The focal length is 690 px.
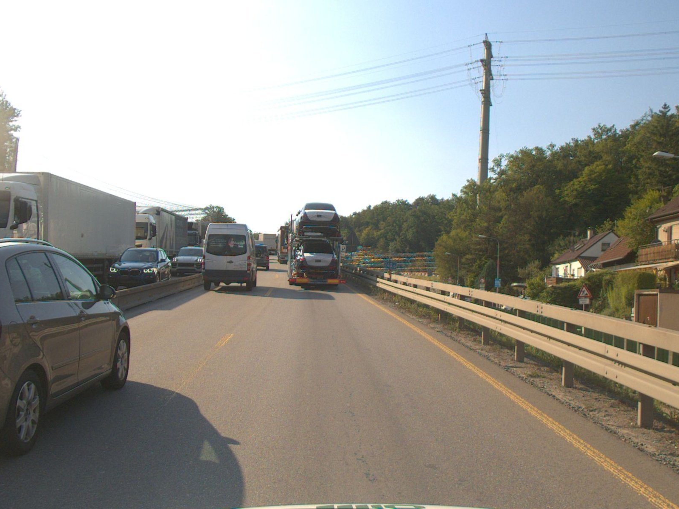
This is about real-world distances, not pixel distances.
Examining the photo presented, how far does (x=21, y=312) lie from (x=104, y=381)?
78.2 inches

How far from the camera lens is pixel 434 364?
31.5 ft

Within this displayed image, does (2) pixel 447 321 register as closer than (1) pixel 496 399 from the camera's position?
No

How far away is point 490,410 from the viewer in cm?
668

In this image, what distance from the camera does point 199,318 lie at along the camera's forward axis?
15824 mm

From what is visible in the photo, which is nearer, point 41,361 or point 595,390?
point 41,361

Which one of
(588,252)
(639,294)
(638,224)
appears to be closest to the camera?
(639,294)

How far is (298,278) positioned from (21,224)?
1205 centimetres

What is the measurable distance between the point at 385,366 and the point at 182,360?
2878 mm

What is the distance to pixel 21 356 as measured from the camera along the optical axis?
5.03 meters

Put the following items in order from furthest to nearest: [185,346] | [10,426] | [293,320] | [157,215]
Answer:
[157,215] → [293,320] → [185,346] → [10,426]

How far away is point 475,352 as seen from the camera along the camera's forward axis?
429 inches

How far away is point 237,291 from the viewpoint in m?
26.9

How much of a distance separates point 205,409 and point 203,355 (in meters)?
3.52

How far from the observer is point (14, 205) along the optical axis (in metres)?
21.0

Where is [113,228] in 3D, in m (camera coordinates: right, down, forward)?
(-10.66, -1.17, 32.17)

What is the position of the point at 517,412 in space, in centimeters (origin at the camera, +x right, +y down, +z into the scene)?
(174, 147, 671)

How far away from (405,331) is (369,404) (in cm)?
665

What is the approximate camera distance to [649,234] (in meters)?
50.7

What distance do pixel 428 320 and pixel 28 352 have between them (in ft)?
39.6

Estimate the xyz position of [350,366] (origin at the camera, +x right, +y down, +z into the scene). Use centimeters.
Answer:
(15, 144, 925)

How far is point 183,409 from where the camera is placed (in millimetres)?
6693

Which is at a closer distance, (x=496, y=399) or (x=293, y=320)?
(x=496, y=399)
